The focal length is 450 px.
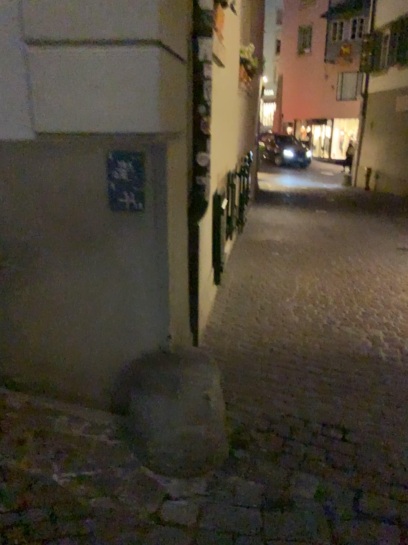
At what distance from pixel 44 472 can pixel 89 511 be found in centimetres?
25

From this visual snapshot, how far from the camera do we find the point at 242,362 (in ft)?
9.53

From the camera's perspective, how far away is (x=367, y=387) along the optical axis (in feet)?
8.68

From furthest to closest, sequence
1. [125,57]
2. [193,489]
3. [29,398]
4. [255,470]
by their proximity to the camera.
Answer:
1. [29,398]
2. [255,470]
3. [193,489]
4. [125,57]

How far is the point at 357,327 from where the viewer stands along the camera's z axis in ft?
11.6

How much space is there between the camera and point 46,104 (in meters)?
1.77

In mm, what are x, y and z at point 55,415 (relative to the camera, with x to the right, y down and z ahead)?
(-666, 668, 2035)

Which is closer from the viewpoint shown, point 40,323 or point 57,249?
point 57,249

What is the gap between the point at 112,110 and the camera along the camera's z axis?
175 cm

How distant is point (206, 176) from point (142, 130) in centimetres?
94

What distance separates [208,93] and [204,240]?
4.20 ft

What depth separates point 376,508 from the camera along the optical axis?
175cm

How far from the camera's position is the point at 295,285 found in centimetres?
453

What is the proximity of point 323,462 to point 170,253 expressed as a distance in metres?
1.16

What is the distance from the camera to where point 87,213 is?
1.84 metres

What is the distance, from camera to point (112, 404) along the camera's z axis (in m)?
2.08

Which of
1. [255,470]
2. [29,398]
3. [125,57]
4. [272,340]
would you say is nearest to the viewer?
[125,57]

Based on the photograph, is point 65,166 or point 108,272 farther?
point 108,272

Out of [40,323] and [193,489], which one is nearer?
[193,489]

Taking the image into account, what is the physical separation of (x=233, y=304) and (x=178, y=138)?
2036 millimetres

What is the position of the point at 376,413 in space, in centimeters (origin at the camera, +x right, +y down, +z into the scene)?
(91, 77, 238)

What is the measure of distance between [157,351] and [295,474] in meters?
0.78

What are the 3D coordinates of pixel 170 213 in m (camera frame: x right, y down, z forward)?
(-0.16, -0.25, 2.12)
